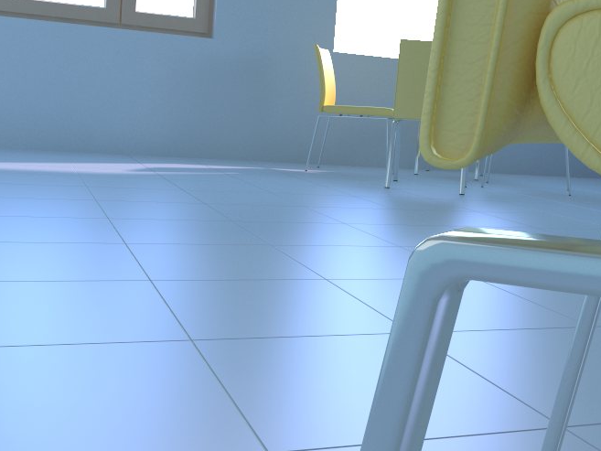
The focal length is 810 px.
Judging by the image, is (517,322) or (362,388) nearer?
(362,388)

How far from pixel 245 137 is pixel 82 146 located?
0.95 m

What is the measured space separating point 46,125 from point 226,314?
355cm

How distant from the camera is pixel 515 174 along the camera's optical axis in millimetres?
5602

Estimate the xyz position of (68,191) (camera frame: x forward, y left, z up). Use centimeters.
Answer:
(280, 79, 12)

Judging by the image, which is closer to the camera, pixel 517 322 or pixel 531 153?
pixel 517 322

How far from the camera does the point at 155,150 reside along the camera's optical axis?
4781mm

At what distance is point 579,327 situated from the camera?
0.50 m

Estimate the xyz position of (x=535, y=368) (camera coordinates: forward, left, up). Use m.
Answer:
(1.15, -0.33, -0.20)

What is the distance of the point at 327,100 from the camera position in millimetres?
4590

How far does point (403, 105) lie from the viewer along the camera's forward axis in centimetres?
378

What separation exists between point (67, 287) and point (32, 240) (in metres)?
0.48

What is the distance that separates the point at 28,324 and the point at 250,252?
2.45ft

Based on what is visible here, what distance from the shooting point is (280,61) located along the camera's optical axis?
4.94m

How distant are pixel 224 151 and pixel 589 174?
2.72 metres

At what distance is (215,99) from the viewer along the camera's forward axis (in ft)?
15.9

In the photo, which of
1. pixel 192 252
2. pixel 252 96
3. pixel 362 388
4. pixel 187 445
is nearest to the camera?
pixel 187 445

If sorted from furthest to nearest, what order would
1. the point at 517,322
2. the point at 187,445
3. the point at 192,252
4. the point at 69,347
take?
the point at 192,252 > the point at 517,322 > the point at 69,347 > the point at 187,445

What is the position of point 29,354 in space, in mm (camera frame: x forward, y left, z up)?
(1072, 348, -165)

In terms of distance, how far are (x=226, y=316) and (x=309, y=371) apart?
287 millimetres

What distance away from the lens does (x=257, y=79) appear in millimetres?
4905

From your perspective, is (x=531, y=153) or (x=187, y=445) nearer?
(x=187, y=445)

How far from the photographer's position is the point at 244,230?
2.23m
